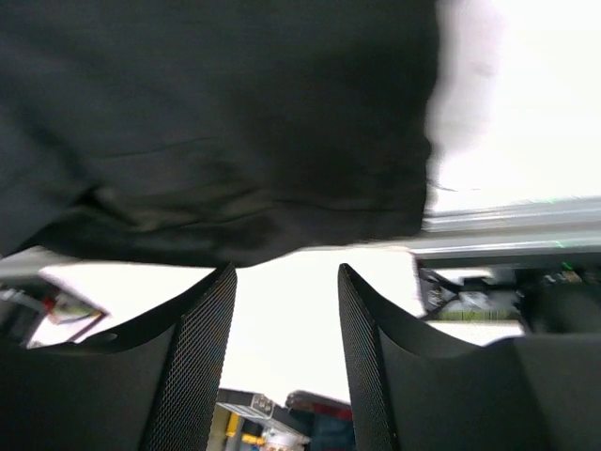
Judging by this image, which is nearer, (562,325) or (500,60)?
(500,60)

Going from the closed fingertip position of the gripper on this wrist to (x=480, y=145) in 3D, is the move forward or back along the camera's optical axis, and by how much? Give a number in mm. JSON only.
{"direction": "forward", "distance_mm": 37}

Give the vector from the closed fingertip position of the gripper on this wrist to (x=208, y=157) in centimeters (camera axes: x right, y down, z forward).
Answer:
(-4.4, -5.7, 5.1)

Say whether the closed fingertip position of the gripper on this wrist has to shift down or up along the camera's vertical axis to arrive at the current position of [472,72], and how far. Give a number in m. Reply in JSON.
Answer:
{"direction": "up", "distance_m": 0.085}

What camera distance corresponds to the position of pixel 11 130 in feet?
0.68

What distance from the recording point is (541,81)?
0.508ft

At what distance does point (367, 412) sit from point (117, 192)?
0.21 meters

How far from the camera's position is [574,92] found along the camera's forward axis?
0.16m

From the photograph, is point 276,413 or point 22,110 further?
point 276,413

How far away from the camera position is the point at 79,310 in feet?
1.61

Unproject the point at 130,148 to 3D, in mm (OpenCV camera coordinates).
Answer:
(-96, -46, 205)

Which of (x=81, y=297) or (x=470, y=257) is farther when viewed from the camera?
(x=81, y=297)

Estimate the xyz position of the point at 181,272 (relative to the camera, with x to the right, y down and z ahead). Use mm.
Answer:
(-114, 40, 350)

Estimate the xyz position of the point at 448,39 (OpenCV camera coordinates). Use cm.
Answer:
(6.0, -7.8, 14.8)

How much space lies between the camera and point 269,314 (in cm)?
40.1

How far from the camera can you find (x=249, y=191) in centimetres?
22.3

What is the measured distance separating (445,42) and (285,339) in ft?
1.26

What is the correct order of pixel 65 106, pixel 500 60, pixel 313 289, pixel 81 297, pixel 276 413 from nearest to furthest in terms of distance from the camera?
pixel 500 60 → pixel 65 106 → pixel 313 289 → pixel 81 297 → pixel 276 413

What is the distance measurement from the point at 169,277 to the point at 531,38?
335 millimetres

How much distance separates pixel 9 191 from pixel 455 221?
0.932ft

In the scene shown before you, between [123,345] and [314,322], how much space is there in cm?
34.3

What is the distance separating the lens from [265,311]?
396mm

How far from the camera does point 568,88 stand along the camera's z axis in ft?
0.51

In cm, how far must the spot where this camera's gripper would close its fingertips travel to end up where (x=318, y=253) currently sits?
14.0

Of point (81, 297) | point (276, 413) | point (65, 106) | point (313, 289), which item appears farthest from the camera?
point (276, 413)

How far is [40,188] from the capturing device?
0.23m

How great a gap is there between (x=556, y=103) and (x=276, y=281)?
245 mm
